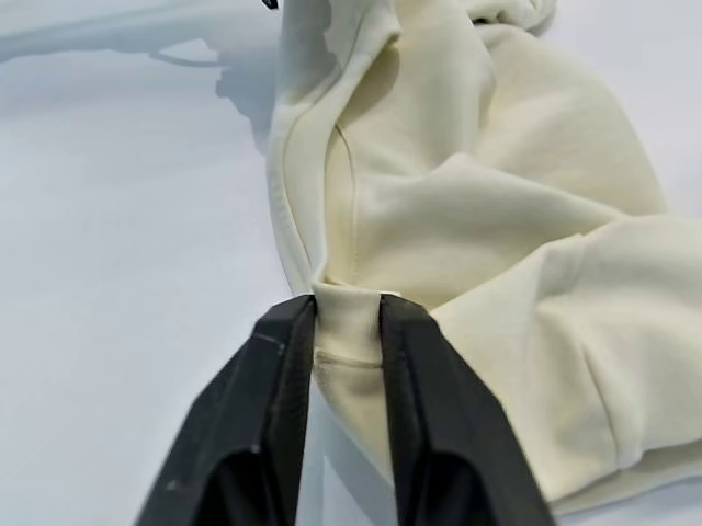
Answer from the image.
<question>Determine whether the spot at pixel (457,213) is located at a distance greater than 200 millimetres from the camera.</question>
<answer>No</answer>
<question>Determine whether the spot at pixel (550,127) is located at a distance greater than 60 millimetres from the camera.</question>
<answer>Yes</answer>
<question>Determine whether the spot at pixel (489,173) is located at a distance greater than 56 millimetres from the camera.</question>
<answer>Yes</answer>
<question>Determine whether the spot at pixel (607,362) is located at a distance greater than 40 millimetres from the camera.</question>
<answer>Yes</answer>
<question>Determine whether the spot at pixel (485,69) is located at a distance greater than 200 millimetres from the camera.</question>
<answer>No</answer>
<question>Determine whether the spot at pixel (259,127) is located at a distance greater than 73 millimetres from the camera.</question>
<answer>Yes</answer>
